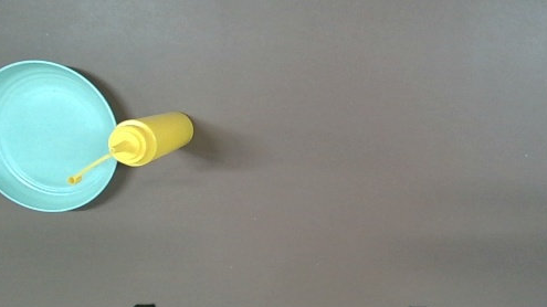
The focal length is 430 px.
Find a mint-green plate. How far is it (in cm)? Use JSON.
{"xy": [40, 120], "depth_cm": 56.6}
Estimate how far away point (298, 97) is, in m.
0.55
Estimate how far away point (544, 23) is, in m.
0.53
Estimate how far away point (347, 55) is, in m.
0.54
